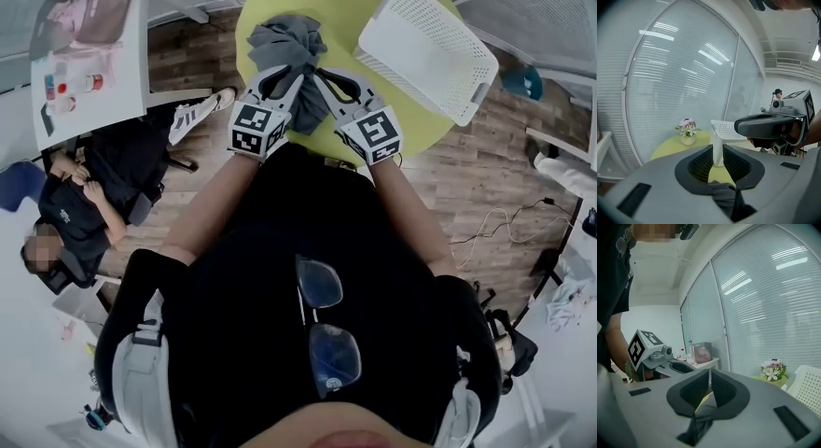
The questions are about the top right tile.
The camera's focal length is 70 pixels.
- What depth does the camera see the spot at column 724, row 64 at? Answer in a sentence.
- Measured from the camera, the spot at column 724, row 64 is 750 mm away.
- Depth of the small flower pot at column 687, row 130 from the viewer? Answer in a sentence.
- The camera sees the small flower pot at column 687, row 130 at a depth of 422 mm.
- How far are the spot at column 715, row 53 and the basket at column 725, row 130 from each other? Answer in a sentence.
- The estimated distance from the basket at column 725, row 130 to the spot at column 715, row 53 is 872 mm.
